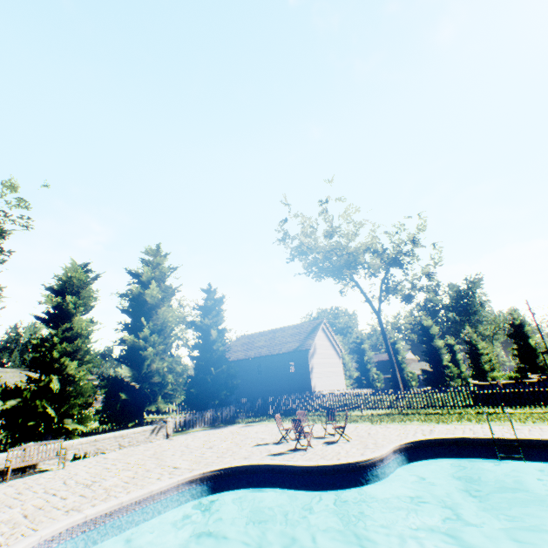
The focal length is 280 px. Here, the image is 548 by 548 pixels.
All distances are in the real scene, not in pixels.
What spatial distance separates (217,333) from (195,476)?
16.9m

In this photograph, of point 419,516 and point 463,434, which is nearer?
point 419,516

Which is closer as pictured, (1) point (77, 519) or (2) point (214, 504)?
(1) point (77, 519)

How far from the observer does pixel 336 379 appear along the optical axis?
38716 mm

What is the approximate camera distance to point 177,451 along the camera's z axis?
12.5 m

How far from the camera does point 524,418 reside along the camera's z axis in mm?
12964

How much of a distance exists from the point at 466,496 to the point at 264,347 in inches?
1215

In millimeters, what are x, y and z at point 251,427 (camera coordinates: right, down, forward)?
(-1428, 9708, 17538)

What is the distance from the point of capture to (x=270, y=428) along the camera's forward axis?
1655 cm

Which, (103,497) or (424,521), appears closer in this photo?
(103,497)

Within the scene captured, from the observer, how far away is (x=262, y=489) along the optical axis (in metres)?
9.17

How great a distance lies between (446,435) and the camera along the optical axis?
10916 mm

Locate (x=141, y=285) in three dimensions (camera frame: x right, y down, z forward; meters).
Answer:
(-10.12, 0.95, 21.28)

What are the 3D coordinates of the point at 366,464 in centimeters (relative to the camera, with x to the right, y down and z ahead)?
(293, 610, 887)

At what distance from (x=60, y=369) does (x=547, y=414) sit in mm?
24747

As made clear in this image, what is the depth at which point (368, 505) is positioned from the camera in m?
8.43

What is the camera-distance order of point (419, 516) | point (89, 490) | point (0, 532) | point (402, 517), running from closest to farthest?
point (0, 532) < point (89, 490) < point (402, 517) < point (419, 516)

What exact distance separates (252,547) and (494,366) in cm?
6183

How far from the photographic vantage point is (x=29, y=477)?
10.3 meters

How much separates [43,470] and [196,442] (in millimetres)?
6180

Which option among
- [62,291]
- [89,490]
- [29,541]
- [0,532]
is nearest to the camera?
[29,541]

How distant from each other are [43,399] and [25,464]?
4.84 metres

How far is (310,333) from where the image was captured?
1466 inches
